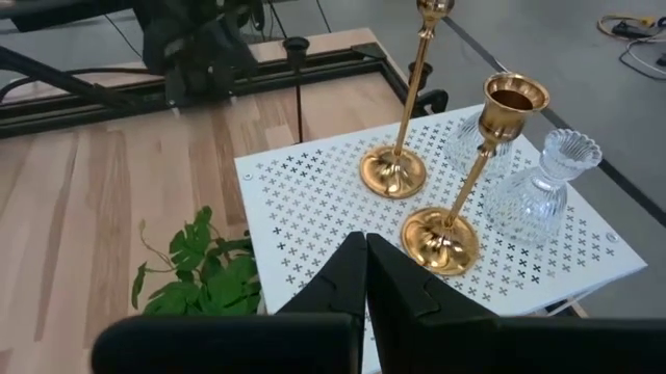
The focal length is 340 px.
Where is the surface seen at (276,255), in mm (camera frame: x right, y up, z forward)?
(-48, -56, 285)

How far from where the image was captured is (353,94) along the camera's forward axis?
664mm

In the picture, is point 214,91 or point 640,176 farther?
point 640,176

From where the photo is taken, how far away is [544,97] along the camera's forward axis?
0.171m

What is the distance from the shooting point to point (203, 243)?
0.343 metres

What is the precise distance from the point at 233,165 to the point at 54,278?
0.274m

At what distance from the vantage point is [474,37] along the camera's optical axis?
2.456 meters

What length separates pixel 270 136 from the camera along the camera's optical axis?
58.9 cm

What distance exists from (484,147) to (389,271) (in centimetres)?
15.7

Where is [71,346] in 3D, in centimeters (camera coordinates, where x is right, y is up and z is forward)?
(-29.6, -17.9, 37.8)

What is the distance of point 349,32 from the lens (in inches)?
30.94

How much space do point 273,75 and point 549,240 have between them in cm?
55.9

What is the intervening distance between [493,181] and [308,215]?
189 millimetres

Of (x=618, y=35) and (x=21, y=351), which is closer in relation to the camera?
(x=21, y=351)

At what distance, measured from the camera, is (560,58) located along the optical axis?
2330 mm

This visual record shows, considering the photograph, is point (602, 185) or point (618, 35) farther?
point (618, 35)

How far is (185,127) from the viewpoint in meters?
0.597

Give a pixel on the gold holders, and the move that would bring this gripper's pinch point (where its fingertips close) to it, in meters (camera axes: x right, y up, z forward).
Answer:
(442, 234), offset (0.081, -0.020, 0.174)
